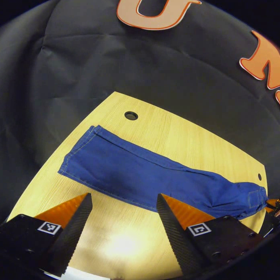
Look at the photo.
- Please verify whether the lens is less than 0.2 m from the point at x=193, y=82. Return a boolean.
= false
- Calculate the distance from the wooden bench at x=189, y=137 to the point at x=152, y=210. Report lengths in m. Digits only.
= 0.362
- I need to know if the point at x=152, y=210 is closer than 0.1 m to the camera. Return a boolean.
= false
- Which one is more in the foreground, the point at x=72, y=178 or the wooden bench at x=189, y=137?
= point at x=72, y=178
- Where along the depth axis is the point at x=117, y=130, counting from the camera in m? Digits only.
= 0.432
